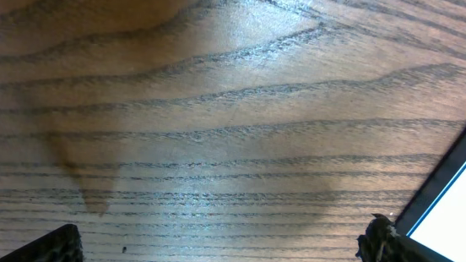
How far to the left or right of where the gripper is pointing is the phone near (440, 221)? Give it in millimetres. 104 millimetres to the right.
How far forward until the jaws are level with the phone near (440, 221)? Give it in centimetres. 2.6 centimetres.
